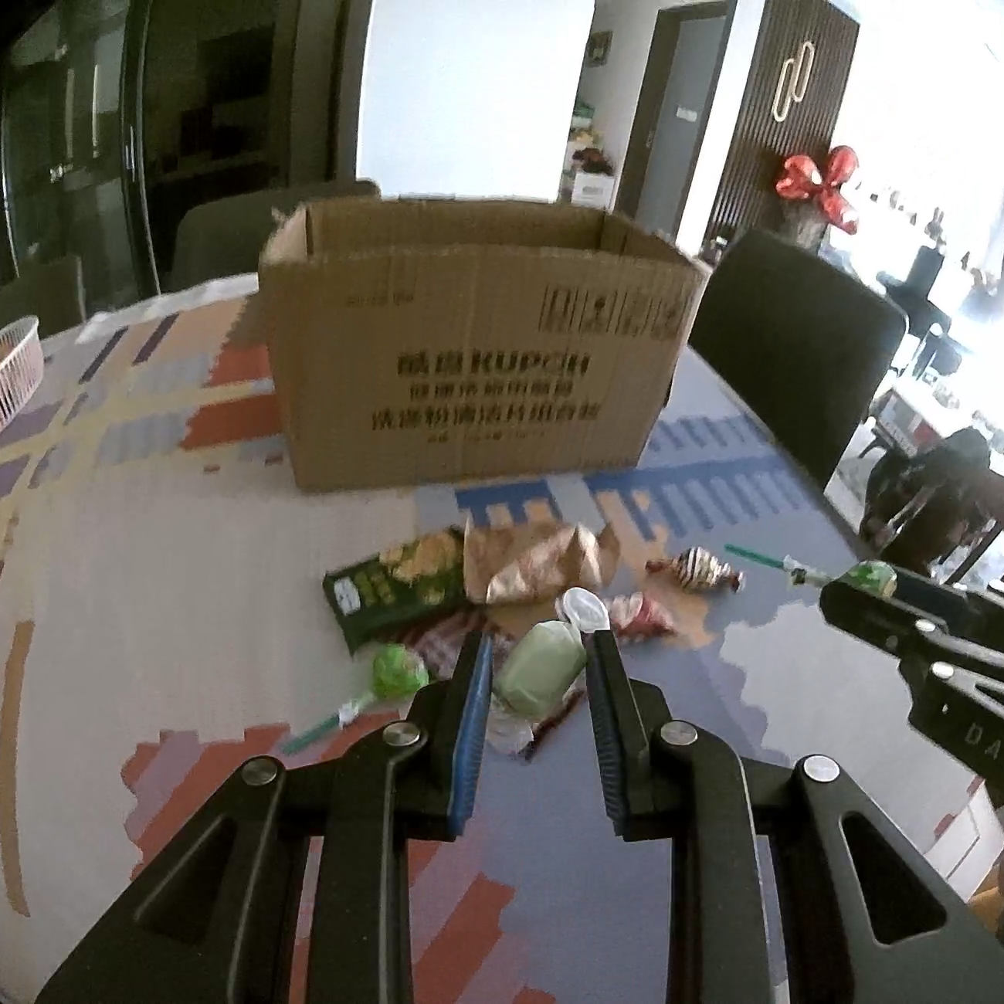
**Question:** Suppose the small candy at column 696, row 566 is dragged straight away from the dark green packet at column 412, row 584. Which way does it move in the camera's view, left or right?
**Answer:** right

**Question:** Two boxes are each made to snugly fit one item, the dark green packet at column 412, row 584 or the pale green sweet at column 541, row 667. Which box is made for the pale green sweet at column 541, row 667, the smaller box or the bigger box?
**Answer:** the smaller box

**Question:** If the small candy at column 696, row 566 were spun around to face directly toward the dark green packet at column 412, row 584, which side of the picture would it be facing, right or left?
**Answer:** left

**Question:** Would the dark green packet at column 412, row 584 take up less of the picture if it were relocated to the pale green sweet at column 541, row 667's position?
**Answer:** no

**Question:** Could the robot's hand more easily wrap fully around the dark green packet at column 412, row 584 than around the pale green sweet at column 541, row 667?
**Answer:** no

